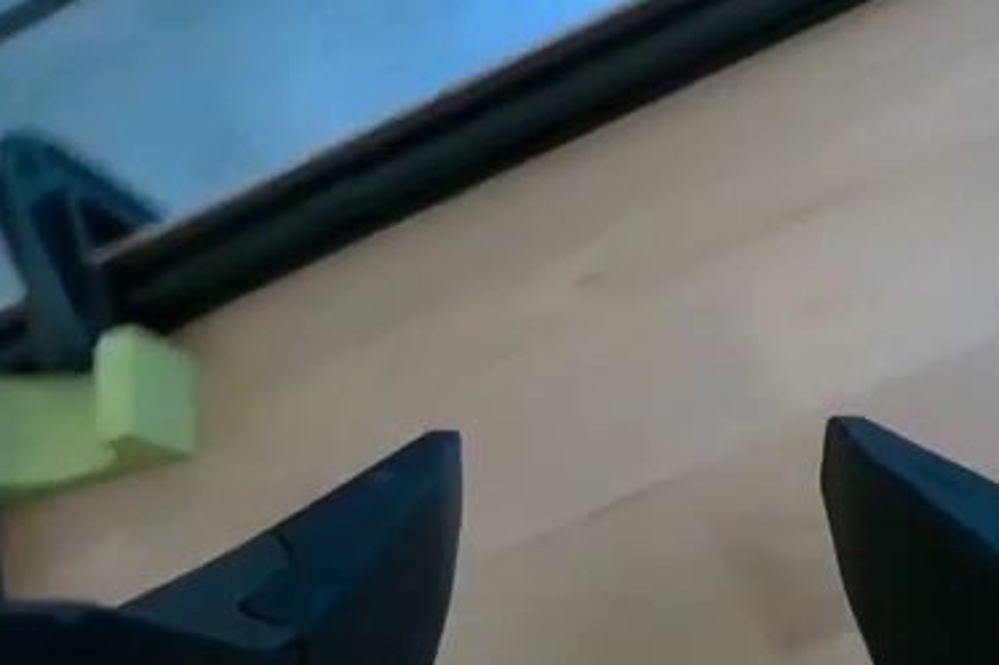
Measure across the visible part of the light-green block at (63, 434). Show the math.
Real size ≈ 3.3 cm
Edges: (48, 374), (77, 485)
Size in the image = √((77 − 48)² + (485 − 374)²) = 115 px
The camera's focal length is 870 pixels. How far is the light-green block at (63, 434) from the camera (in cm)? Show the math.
Depth = focal length × real size ÷ size in the image = 870 × 3.3 ÷ 115 = 25.0 cm
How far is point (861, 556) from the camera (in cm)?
9.2
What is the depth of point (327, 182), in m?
0.259
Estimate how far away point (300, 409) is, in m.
0.251
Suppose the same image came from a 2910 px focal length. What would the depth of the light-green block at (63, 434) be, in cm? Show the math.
Depth = focal length × real size ÷ size in the image = 2910 × 3.3 ÷ 115 = 83.5 cm
